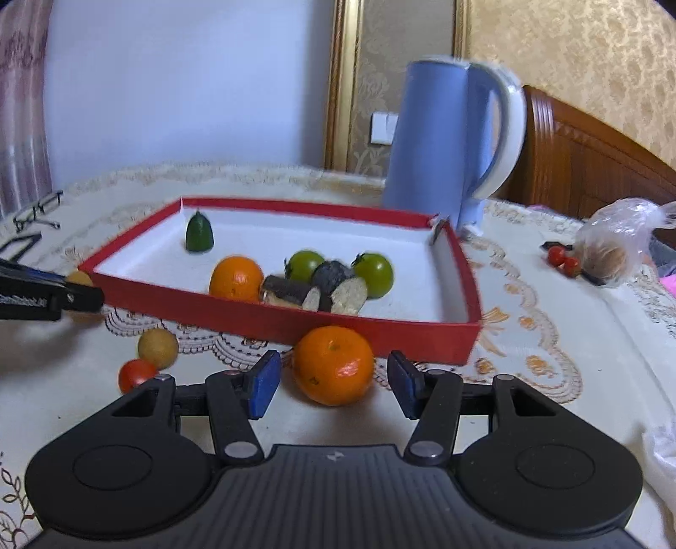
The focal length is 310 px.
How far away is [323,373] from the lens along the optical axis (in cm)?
15.0

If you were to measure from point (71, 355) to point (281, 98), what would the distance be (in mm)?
940

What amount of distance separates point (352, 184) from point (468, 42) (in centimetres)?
64.7

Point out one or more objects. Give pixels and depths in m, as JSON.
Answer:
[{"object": "red tomato", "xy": [135, 375], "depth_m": 0.140}, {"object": "loose orange", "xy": [334, 365], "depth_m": 0.151}]

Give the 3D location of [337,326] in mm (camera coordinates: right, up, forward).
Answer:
(2, -25, 179)

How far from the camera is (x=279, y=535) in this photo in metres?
0.036

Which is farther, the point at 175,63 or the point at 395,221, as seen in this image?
the point at 175,63

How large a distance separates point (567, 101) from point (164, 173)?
1.318m

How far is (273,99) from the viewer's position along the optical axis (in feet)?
2.829

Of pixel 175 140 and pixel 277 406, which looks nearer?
pixel 277 406

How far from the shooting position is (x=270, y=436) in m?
0.142

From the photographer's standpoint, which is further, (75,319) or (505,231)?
(505,231)

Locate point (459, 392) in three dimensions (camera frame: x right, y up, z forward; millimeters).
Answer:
(35, -31, 80)

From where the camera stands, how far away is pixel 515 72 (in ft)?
2.464

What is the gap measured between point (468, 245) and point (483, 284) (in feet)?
0.306

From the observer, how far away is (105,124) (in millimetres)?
841

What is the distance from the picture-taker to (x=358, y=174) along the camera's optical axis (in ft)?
2.969

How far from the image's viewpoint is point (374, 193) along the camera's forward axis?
1.726 feet
